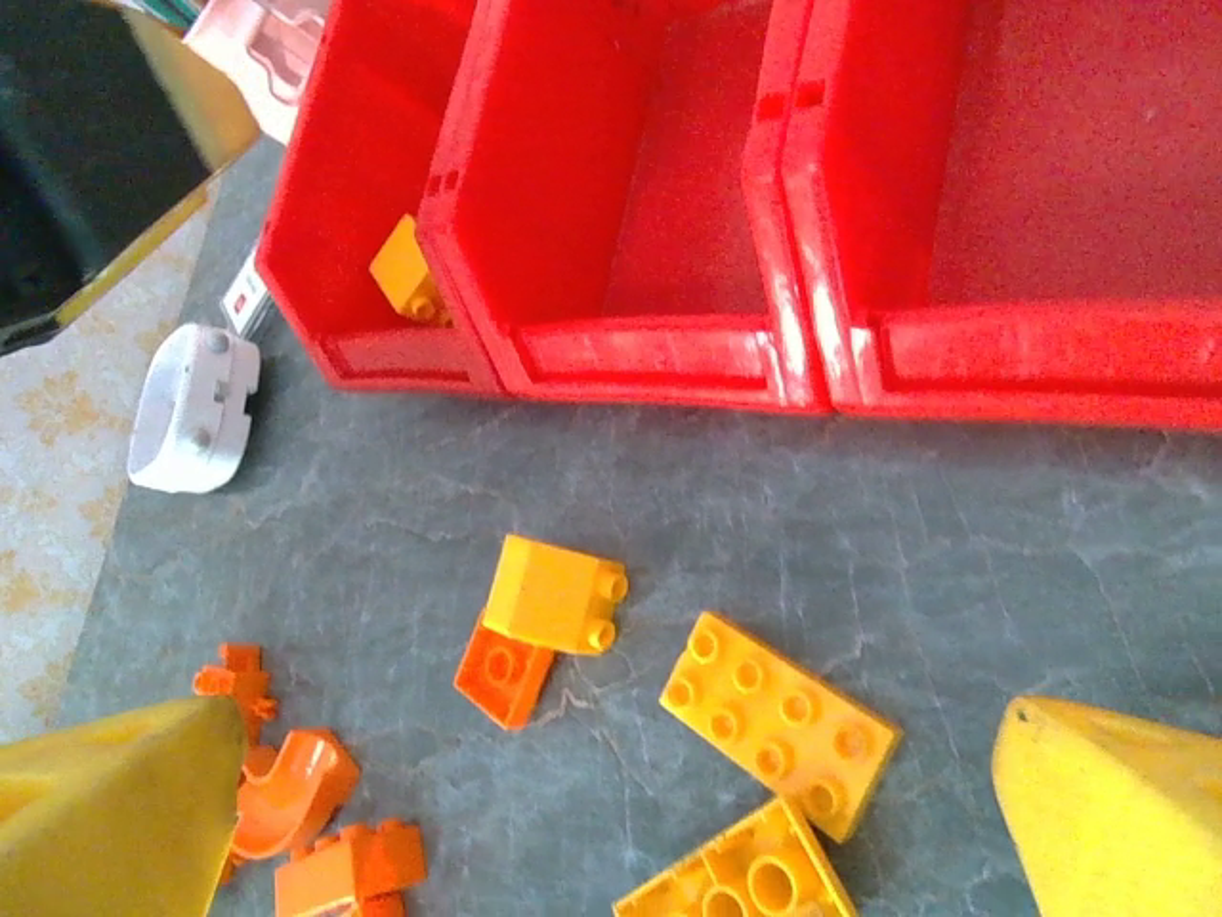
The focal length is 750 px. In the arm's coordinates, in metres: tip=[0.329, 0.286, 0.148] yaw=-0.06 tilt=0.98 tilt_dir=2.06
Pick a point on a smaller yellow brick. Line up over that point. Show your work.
Smaller yellow brick: at (554, 597)
Where the gripper would land: (928, 723)
Offset right in the picture ~ -0.105 m
Offset up in the picture ~ 0.038 m
Picture right, in the arm's axes = (cos(yaw), sin(yaw)) = (cos(-0.06), sin(-0.06)) = (0.998, -0.060)
Picture up, in the arm's axes = (-sin(yaw), cos(yaw)) = (0.060, 0.998)
Move = offset right * picture right + offset up * picture up = -0.105 * (0.998, -0.060) + 0.038 * (0.060, 0.998) = (-0.103, 0.044) m
Target = tip + move = (0.329, 0.286) + (-0.103, 0.044) = (0.226, 0.330) m
Length of the move = sqrt((-0.103)**2 + 0.044**2) = 0.112 m
Lined up to begin with (within 0.02 m)? 0.112 >= 0.02, so no
